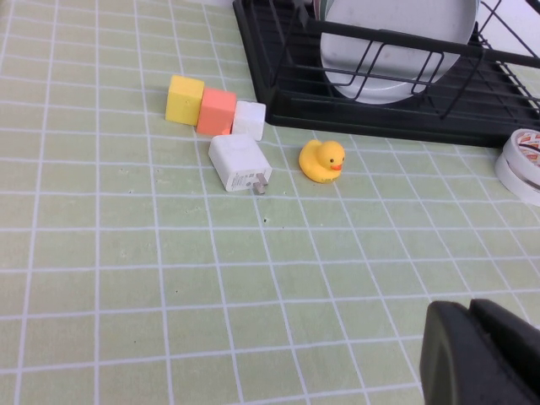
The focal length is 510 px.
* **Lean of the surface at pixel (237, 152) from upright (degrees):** 89
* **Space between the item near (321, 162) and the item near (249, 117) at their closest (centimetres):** 4.5
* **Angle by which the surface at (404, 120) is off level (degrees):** 22
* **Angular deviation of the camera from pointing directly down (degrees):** 46
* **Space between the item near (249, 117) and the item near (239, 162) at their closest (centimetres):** 2.7
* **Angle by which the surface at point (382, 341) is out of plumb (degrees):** 90
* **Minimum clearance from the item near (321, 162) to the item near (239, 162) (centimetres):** 4.8
